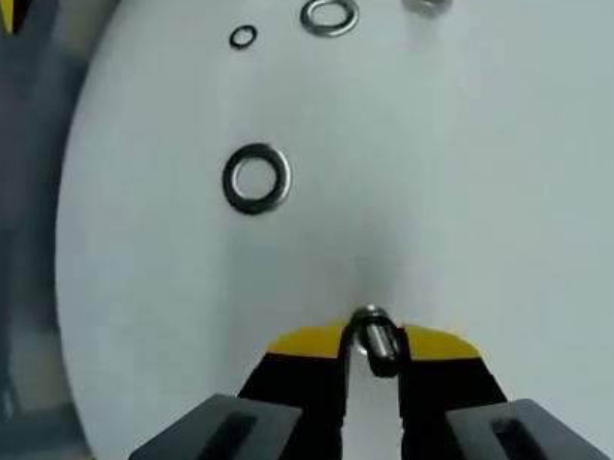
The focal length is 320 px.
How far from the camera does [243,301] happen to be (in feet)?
0.510

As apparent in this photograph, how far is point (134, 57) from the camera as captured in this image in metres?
0.174

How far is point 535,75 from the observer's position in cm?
14.2

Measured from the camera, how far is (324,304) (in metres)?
0.151

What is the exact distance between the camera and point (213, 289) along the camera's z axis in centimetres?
15.7

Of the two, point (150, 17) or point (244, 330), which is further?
point (150, 17)

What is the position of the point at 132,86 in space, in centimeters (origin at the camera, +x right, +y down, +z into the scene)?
(-12.0, -8.8, 17.2)

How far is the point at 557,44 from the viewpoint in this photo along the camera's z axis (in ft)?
0.461

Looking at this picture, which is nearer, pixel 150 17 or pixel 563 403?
pixel 563 403

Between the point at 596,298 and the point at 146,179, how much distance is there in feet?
0.915

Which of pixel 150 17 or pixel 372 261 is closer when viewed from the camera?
pixel 372 261

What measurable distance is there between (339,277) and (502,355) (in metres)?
0.099

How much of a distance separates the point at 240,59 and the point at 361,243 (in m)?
0.124

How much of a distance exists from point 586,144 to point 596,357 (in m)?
0.141

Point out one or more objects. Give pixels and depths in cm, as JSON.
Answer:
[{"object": "small bolt", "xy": [379, 342], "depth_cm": 12.8}]

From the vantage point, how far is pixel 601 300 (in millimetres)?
130

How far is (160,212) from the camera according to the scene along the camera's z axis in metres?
0.163

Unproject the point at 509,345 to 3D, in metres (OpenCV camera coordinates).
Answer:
(0.105, 0.066, 0.138)
